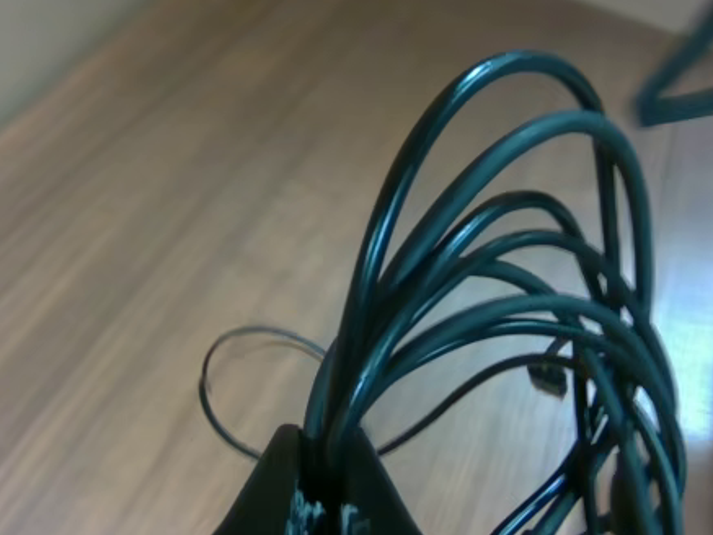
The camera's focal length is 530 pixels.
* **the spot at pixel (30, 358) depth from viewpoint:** 40cm
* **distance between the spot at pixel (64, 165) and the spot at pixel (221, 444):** 32cm
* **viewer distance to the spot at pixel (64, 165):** 50cm
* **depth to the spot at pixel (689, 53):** 22cm
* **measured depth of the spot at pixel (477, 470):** 41cm
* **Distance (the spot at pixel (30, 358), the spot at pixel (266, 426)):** 20cm
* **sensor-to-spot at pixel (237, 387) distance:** 41cm
